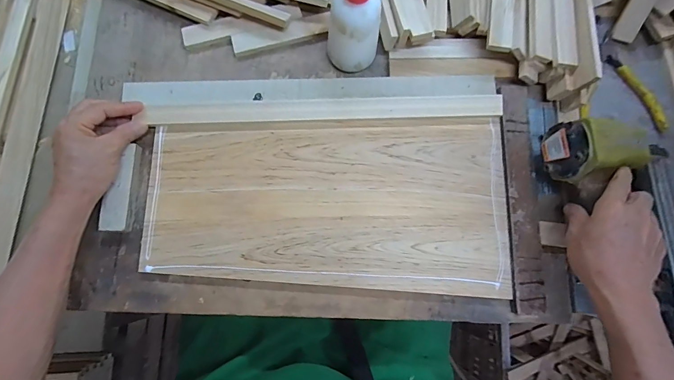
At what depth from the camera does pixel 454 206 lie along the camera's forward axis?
0.424m

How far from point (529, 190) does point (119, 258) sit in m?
0.494

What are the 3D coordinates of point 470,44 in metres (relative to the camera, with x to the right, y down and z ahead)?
(0.177, -0.191, 0.475)

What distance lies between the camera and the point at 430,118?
44.9 cm

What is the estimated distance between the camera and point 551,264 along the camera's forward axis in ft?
1.357

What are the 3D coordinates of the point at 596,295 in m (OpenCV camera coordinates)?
(0.236, 0.096, 0.315)

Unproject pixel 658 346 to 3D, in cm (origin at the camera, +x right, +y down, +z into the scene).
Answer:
(26.6, 12.9, 28.5)

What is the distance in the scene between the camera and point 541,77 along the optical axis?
45.7cm

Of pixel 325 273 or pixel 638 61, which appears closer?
pixel 325 273

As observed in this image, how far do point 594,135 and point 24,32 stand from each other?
2.323 feet

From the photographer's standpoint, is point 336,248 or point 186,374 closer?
point 336,248

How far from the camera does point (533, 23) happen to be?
0.443 metres

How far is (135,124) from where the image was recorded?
0.421 m

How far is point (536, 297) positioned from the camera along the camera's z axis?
392mm

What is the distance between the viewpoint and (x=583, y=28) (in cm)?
43.4

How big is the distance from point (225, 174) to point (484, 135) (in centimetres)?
32.4

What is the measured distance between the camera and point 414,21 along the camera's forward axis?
0.435 metres

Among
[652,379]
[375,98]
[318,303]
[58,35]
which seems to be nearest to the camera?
[652,379]

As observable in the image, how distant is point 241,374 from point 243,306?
0.100 metres

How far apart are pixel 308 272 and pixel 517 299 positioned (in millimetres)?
241

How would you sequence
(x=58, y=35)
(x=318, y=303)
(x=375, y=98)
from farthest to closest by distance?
(x=58, y=35) > (x=375, y=98) > (x=318, y=303)

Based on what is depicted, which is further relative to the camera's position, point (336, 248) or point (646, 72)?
point (646, 72)

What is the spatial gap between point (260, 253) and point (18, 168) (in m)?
0.327
